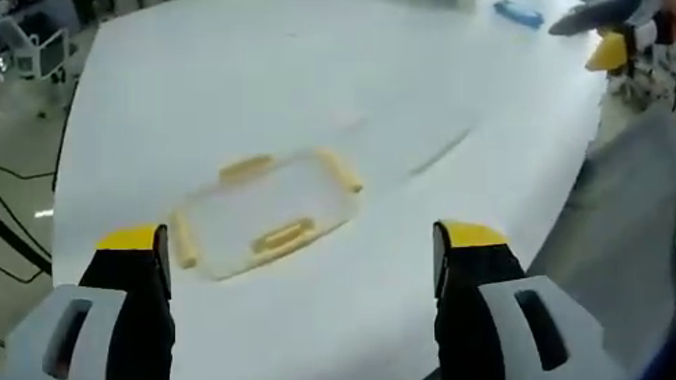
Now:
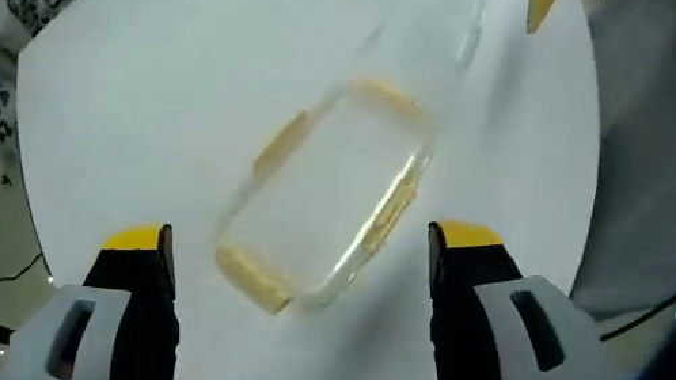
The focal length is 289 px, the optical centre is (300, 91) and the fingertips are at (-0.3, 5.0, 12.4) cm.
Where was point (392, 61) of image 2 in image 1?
[358, 146]
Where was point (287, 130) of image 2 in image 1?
[249, 161]
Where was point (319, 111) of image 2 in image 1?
[284, 161]
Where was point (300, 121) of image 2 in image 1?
[263, 160]
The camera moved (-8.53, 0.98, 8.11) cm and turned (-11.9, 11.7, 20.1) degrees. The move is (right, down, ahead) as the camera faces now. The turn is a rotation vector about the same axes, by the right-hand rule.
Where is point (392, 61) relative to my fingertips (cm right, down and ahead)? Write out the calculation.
Same point in image 1: (358, 146)
Lens distortion: small
Without the rotation = (358, 146) rotated by (11.9, -11.7, -20.1) degrees = (303, 73)
Shift in x = 303 − 392 = -89 px
Pixels from centre = 303 − 300 = 3 px
Depth = (focal length × move right − pixels from centre × move ahead) / shift = (289 × (-8.53) − 3 × 8.11) / (-89) = (-2465.17 − 24.33) / (-89) = -2489.5 / (-89) = 28.0 cm
Right of the camera ≈ 9.3 cm
Down from the camera ≈ -3.0 cm
From the fingertips = (right, down, depth) − fingertips = (9.3, -3.0, 28.0) − (-0.3, 5.0, 12.4) = (9.6, -8.0, 15.6) cm
Would the fingertips close on that exact spot? no
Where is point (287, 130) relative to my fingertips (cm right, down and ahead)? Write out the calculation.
Same point in image 1: (249, 161)
Lens distortion: small
Without the rotation = (249, 161) rotated by (11.9, -11.7, -20.1) degrees = (207, 126)
Shift in x = 207 − 287 = -80 px
Pixels from centre = 207 − 300 = -93 px
Depth = (focal length × move right − pixels from centre × move ahead) / shift = (289 × (-8.53) − (-93) × 8.11) / (-80) = (-2465.17 − (-754.23)) / (-80) = -1710.94 / (-80) = 21.4 cm
Right of the camera = (x − centre x) × depth / focal length = (287 − 300) × 21.4 / 289 = -1.0 cm
Down from the camera = (y − centre y) × depth / focal length = (130 − 91) × 21.4 / 289 = 2.9 cm
From the fingertips = (right, down, depth) − fingertips = (-1.0, 2.9, 21.4) − (-0.3, 5.0, 12.4) = (-0.7, -2.1, 9.0) cm
Would the fingertips close on that exact spot? no
